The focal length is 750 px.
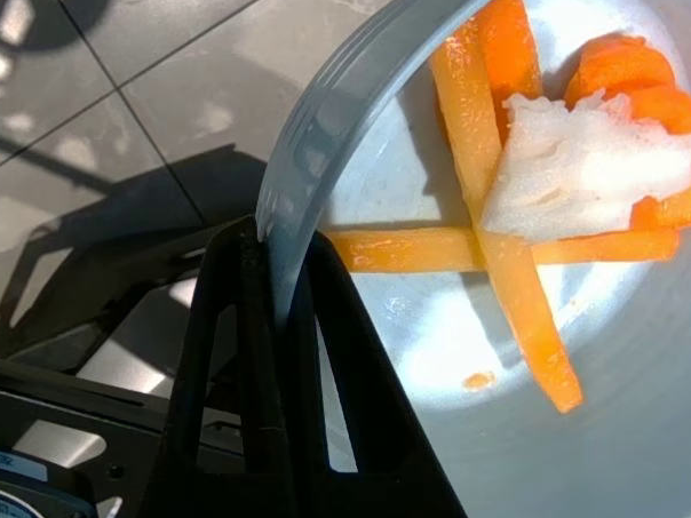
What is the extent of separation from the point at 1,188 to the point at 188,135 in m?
0.193

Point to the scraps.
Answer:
[553,180]

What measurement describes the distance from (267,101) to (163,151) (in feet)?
0.381

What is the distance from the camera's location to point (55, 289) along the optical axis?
2.491 ft

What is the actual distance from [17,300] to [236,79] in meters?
0.325

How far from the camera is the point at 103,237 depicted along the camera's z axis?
0.755 metres

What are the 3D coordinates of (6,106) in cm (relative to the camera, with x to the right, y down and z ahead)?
(-31.9, -14.5, 66.5)

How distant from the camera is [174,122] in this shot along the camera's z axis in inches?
28.78

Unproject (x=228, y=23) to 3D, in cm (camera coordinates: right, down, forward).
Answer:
(-11.3, -22.4, 70.8)

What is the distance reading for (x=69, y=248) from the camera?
746 mm

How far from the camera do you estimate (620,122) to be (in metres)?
0.139

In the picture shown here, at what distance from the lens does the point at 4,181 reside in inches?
27.27

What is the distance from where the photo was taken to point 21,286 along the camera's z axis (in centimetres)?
74.5

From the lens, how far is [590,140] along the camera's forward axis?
0.138 metres

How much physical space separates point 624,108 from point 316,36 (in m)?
0.640
